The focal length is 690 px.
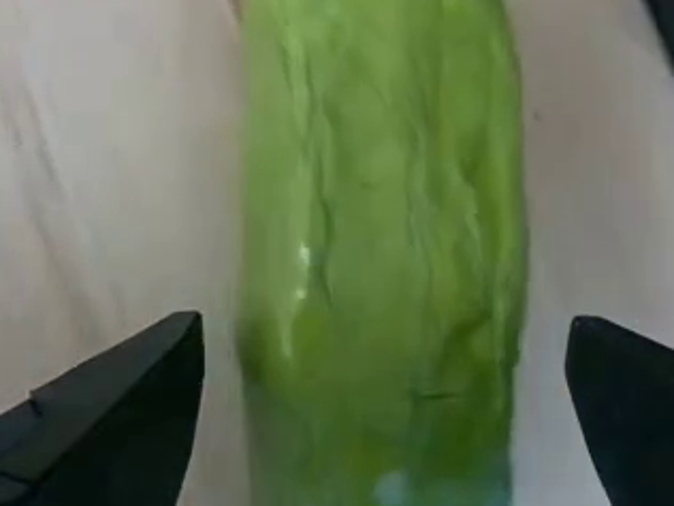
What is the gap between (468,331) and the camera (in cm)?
9.1

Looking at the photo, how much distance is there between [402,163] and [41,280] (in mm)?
62

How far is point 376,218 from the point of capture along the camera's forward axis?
89mm

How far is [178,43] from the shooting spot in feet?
0.399

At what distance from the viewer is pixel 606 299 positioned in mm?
142

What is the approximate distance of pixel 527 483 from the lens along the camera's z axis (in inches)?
5.21

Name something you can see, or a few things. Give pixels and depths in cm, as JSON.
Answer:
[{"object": "green cucumber", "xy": [387, 201], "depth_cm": 8.9}]

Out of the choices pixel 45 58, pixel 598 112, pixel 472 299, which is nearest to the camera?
pixel 472 299

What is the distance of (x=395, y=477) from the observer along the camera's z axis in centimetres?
9.0

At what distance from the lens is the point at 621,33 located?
0.148 meters

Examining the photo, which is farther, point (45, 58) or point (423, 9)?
point (45, 58)

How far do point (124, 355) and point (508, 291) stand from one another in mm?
51

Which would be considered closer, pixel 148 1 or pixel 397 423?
pixel 397 423

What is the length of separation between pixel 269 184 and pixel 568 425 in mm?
82

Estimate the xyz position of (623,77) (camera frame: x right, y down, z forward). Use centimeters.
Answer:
(6.2, -3.8, 14.8)

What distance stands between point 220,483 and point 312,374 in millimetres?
40

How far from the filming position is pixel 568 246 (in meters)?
0.141

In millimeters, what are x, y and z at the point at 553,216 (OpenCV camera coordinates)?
(44, -7, 140)
